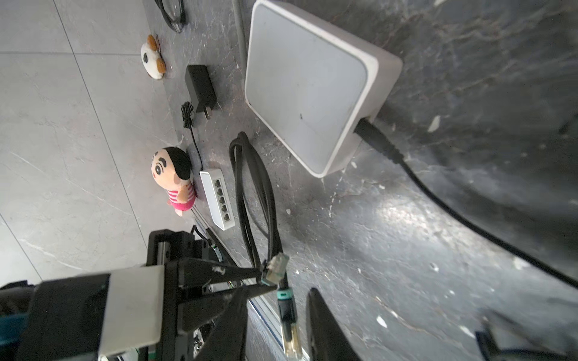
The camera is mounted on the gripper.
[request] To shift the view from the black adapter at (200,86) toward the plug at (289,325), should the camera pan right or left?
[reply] right
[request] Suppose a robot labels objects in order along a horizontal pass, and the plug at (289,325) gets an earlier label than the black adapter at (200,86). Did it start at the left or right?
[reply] right
